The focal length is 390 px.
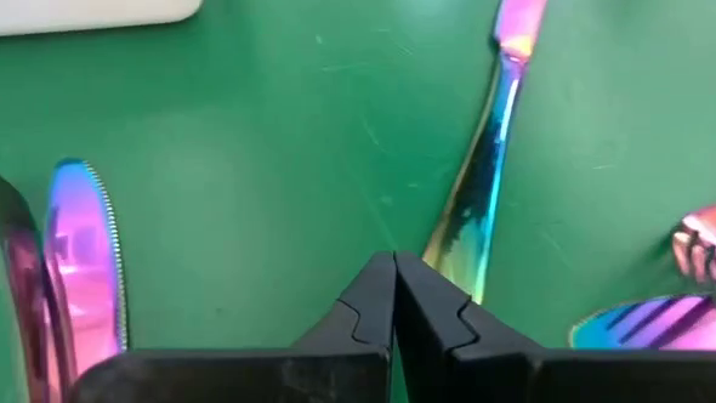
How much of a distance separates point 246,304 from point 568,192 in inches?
4.58

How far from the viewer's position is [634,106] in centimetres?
16.8

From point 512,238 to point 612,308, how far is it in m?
0.036

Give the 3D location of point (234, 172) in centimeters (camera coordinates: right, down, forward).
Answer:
(-4.1, -0.9, 13.0)

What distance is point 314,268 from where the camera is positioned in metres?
0.117

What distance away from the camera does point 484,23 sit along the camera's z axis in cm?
18.4

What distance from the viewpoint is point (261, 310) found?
0.360 feet

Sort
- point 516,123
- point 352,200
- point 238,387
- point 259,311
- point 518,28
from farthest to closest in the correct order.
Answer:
1. point 518,28
2. point 516,123
3. point 352,200
4. point 259,311
5. point 238,387

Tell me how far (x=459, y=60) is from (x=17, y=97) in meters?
0.166

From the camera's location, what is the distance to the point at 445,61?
16.8 centimetres

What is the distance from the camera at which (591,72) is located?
176 millimetres

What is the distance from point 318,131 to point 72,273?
85 mm

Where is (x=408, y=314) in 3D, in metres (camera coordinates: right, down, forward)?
(0.011, 0.025, 0.086)

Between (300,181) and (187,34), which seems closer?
(300,181)

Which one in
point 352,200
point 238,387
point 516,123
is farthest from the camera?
point 516,123

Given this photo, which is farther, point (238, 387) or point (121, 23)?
point (121, 23)

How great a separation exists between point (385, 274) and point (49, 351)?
0.280 feet

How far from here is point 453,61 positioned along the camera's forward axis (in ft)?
0.554

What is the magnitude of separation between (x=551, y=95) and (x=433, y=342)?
0.449ft

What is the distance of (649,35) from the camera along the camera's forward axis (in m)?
0.194

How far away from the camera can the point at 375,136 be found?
0.144 metres

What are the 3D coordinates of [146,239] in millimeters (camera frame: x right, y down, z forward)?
(-62, 11, 116)

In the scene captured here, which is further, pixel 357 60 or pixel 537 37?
pixel 537 37
